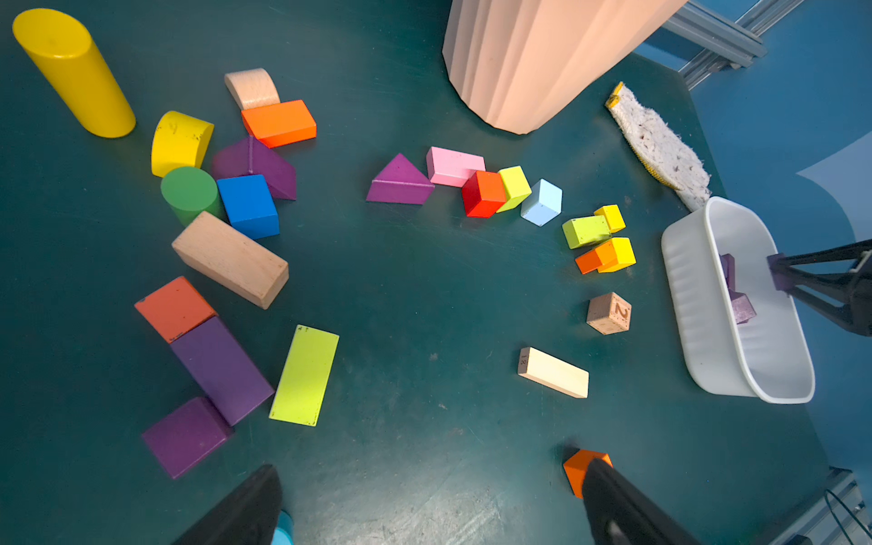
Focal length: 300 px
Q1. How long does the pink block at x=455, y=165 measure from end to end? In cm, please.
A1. About 4.9 centimetres

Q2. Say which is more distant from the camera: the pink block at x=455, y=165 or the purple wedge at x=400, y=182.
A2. The pink block

